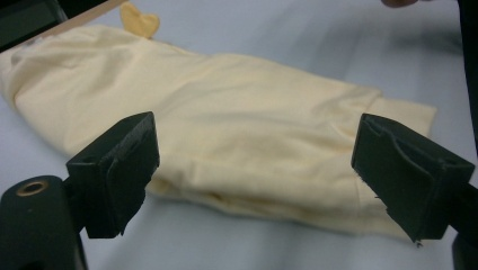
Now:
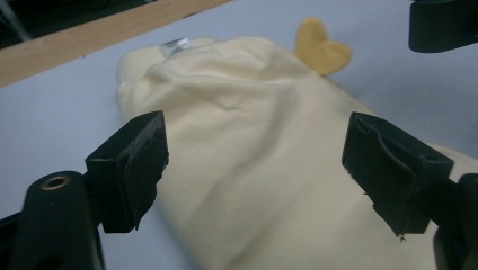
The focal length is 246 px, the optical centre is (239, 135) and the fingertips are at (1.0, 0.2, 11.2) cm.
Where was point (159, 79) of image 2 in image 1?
[16, 60]
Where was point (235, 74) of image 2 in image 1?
[73, 47]
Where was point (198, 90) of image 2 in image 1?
[45, 59]
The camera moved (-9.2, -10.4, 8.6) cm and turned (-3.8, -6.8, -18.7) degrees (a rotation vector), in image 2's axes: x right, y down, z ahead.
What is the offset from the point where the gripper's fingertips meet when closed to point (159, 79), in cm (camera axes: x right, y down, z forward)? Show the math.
Match in image 1: (16, 60)
Lens distortion: small
With the camera's turn undone = (16, 60) rotated by (3.8, 6.8, 18.7) degrees = (93, -10)
Disparity in y = -10 - 79 = -89 px
Pixels from centre = -10 - 135 = -145 px
Depth = (focal length * move down - pixels from centre * move ahead) / disparity = (246 * (-10.4) - (-145) * 8.6) / (-89) = (-2558.4 - (-1247)) / (-89) = -1311.4 / (-89) = 14.7 cm
Right of the camera = (x - centre x) * depth / focal length = (159 - 239) * 14.7 / 246 = -4.8 cm
Down from the camera = (y - centre y) * depth / focal length = (79 - 135) * 14.7 / 246 = -3.3 cm
Offset = (right, down, depth) - fingertips = (-4.8, -3.3, 14.7) - (1.0, 0.2, 11.2) = (-5.8, -3.5, 3.5) cm
Between the fingers? no
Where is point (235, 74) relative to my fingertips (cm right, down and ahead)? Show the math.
Match in image 1: (73, 47)
Lens distortion: small
With the camera's turn undone = (73, 47) rotated by (3.8, 6.8, 18.7) degrees = (145, -9)
Disparity in x = 145 - 235 = -90 px
Pixels from centre = 145 - 239 = -94 px
Depth = (focal length * move right - pixels from centre * move ahead) / disparity = (246 * (-9.2) - (-94) * 8.6) / (-90) = (-2263.2 - (-808.4)) / (-90) = -1454.8 / (-90) = 16.2 cm
Right of the camera = (x - centre x) * depth / focal length = (235 - 239) * 16.2 / 246 = -0.3 cm
Down from the camera = (y - centre y) * depth / focal length = (74 - 135) * 16.2 / 246 = -4.0 cm
Offset = (right, down, depth) - fingertips = (-0.3, -4.0, 16.2) - (1.0, 0.2, 11.2) = (-1.3, -4.2, 5.0) cm
Between the fingers? no
